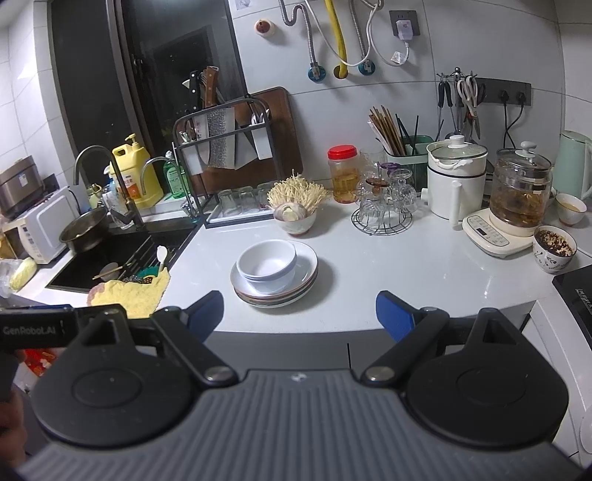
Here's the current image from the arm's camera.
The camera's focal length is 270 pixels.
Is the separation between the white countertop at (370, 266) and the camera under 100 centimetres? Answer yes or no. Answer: Yes.
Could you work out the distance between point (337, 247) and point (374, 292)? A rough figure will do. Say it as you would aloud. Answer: Eighteen centimetres.
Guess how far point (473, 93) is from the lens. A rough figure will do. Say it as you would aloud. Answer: Sixty centimetres.
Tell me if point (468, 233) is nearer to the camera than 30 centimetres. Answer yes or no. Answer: No.
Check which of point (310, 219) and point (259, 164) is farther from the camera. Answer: Point (259, 164).
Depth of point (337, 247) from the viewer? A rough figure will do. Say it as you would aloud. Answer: Sixty-six centimetres.
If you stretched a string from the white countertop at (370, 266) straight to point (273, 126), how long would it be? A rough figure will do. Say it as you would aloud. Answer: Fifty-two centimetres.
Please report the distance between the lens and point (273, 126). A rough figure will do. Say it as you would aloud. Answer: Eighty-one centimetres.
